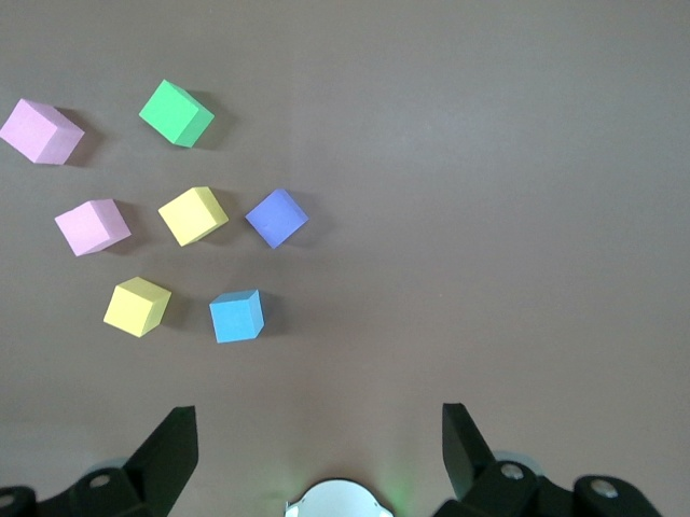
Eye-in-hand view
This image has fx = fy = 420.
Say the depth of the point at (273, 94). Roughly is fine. 24 in
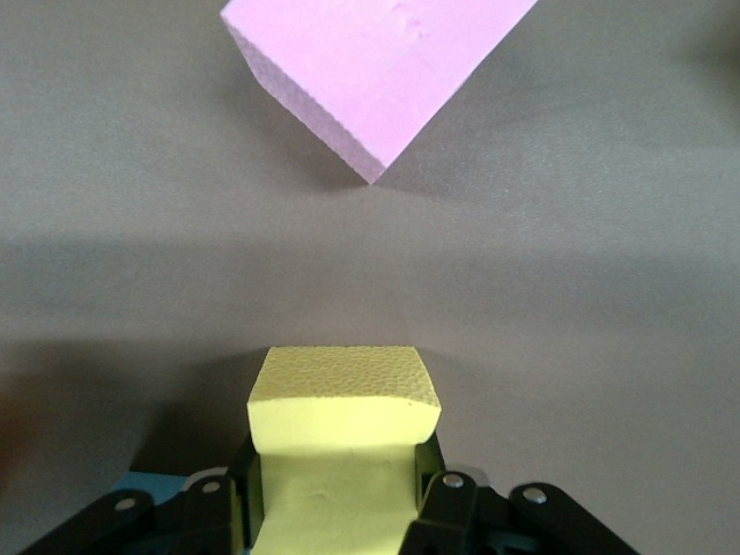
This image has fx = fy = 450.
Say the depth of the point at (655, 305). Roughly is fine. 8 in
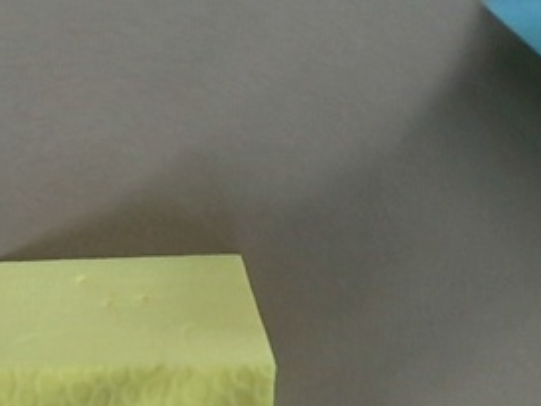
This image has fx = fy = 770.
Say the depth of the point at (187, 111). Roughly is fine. 7 in
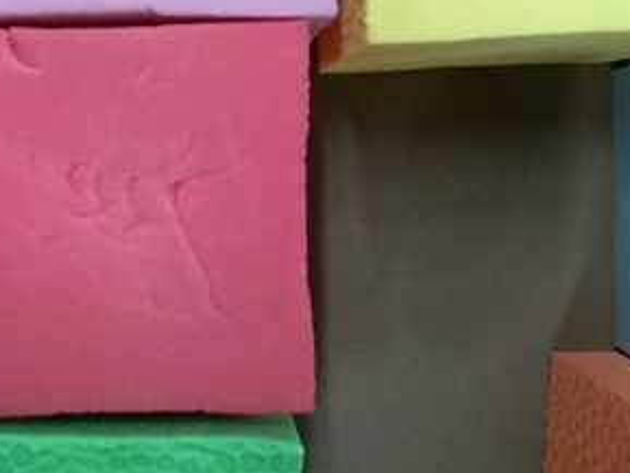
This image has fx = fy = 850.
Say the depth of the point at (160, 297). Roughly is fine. 5 in
